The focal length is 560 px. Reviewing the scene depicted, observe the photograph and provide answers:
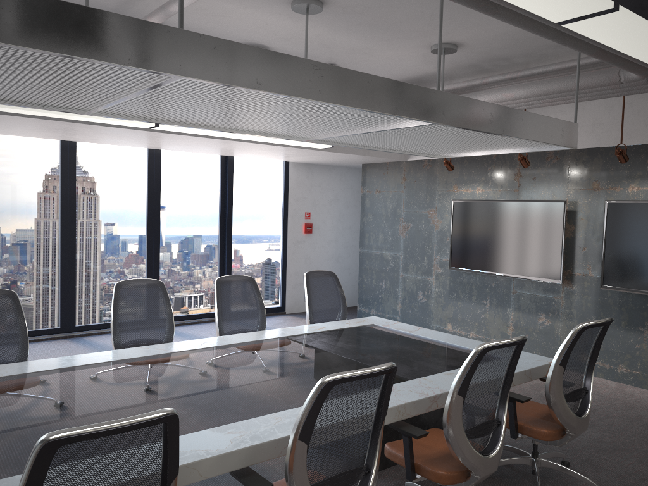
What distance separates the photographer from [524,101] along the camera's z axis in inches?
201

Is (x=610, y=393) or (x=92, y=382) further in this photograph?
(x=610, y=393)

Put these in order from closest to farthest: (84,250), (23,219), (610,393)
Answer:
(610,393), (23,219), (84,250)

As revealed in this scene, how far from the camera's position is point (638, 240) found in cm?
575

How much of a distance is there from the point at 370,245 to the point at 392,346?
4.88 m

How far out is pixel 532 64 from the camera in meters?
5.90

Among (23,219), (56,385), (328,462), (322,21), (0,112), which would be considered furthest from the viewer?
(23,219)

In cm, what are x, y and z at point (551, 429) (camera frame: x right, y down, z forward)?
(140, 114, 344)

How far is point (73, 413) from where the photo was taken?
2701 mm

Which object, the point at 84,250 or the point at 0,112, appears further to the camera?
the point at 84,250

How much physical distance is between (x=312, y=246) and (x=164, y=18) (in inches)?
236

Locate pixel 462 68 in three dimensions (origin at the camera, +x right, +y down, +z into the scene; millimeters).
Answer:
(1505, -1905, 6109)

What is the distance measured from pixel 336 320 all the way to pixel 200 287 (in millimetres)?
3671

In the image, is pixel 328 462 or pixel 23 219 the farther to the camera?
pixel 23 219

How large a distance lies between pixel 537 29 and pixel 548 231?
12.5 ft

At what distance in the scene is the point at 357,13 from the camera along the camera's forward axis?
4524mm

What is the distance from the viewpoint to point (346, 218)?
33.4 ft

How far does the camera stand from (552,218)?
6.47 meters

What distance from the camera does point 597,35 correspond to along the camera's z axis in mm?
2137

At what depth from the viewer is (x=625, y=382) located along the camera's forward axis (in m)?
5.99

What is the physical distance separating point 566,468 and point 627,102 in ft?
13.5

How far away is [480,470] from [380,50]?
4.10 metres

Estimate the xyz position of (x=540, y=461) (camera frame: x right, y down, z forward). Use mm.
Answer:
(1413, 1421, 3659)
